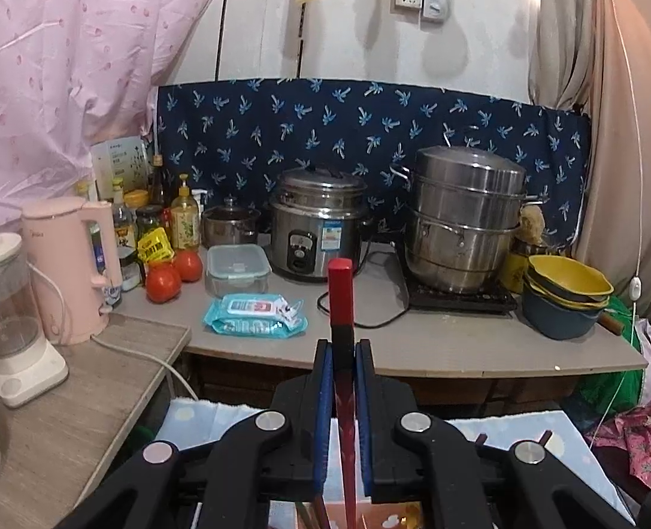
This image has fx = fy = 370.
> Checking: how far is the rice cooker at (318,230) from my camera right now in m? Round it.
0.87 m.
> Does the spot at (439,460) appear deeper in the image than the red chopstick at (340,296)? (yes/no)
No.
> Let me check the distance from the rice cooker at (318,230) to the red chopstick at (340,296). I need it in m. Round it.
0.77 m.
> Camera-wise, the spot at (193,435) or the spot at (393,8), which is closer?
The spot at (193,435).
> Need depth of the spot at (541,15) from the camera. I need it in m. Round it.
0.89 m.
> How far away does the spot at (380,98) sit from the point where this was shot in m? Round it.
1.00 m.
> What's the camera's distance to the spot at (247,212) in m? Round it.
1.08 m.
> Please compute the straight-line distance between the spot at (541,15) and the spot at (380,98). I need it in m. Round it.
0.69 m.
